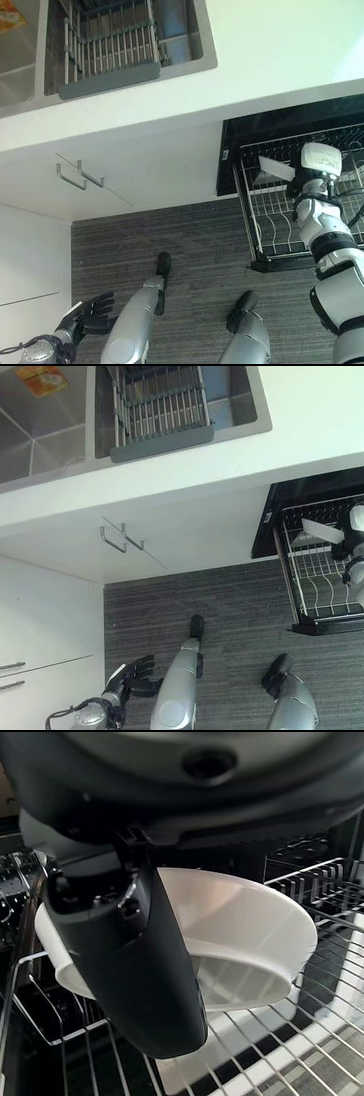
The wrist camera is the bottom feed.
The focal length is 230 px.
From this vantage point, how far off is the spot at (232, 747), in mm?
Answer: About 40 millimeters.
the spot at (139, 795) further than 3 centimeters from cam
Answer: Yes
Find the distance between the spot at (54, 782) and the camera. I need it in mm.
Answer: I'd estimate 46 millimeters.
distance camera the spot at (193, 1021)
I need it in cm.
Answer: It's about 8.3 centimeters away.
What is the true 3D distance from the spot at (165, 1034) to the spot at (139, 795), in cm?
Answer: Straight line: 7.4 centimeters.
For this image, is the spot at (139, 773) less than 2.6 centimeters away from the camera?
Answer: No
